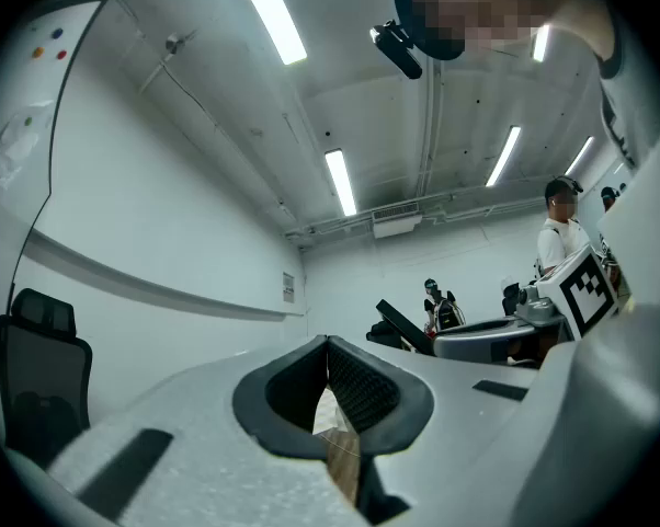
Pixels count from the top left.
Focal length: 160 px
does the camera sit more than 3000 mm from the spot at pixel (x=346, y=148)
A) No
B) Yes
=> A) No
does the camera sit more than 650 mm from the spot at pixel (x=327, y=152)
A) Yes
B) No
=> A) Yes
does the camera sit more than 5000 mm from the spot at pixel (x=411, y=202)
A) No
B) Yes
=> A) No
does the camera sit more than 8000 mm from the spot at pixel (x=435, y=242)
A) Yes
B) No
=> B) No
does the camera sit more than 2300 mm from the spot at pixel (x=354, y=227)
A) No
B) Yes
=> B) Yes
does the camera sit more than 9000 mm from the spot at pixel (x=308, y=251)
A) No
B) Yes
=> A) No
